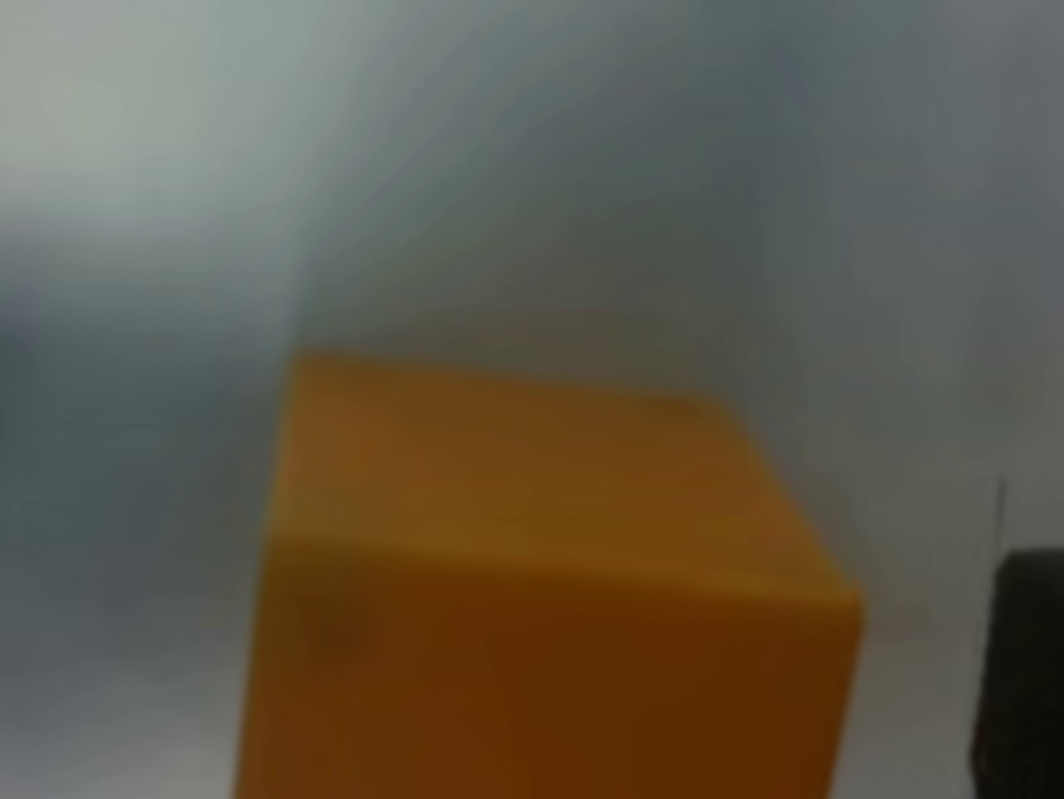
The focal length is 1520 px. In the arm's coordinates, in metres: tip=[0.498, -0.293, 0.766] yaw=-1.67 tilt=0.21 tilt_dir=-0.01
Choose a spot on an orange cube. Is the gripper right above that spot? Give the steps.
Orange cube: at (532, 638)
Going straight down, the gripper lands at: (420, 658)
Offset right in the image ≈ 0.007 m
Offset up in the image ≈ 0.013 m
Image right, in the arm's axes = (cos(yaw), sin(yaw)) = (cos(-1.67), sin(-1.67)) = (-0.099, -0.995)
Image up, in the arm's axes = (-sin(yaw), cos(yaw)) = (0.995, -0.099)
Move = offset right · image right + offset up · image up = 0.007 · (-0.099, -0.995) + 0.013 · (0.995, -0.099) = (0.012, -0.008) m
Goal = tip + move = (0.498, -0.293) + (0.012, -0.008) = (0.510, -0.301) m
Distance to move = √(0.012² + (-0.008)²) = 0.014 m
Lined up (within 0.02 m)? 0.014 < 0.02, so yes
